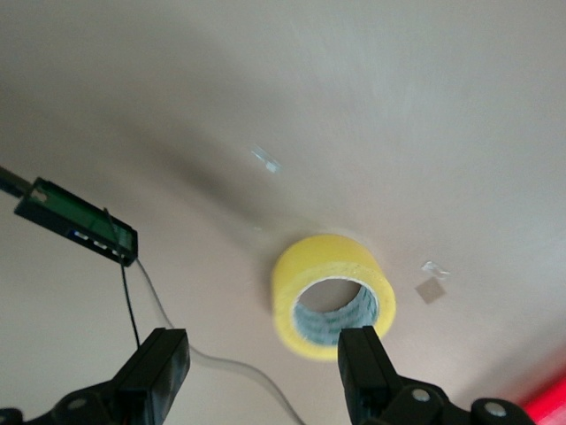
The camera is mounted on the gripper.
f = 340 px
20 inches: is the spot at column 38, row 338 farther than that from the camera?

no

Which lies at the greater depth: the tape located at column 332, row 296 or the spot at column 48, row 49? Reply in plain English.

Comparing the spot at column 48, row 49 and the tape located at column 332, row 296, the more distant object is the tape located at column 332, row 296.

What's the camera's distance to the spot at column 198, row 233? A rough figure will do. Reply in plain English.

The spot at column 198, row 233 sits 12 inches from the camera.

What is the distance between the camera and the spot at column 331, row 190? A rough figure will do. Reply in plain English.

Relative to the camera, the spot at column 331, row 190 sits at a depth of 12 inches.

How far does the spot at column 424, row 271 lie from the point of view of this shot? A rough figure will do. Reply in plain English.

From the lens, the spot at column 424, row 271 is about 14 inches away.

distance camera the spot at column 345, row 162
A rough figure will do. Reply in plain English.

The photo places the spot at column 345, row 162 at a depth of 12 inches.

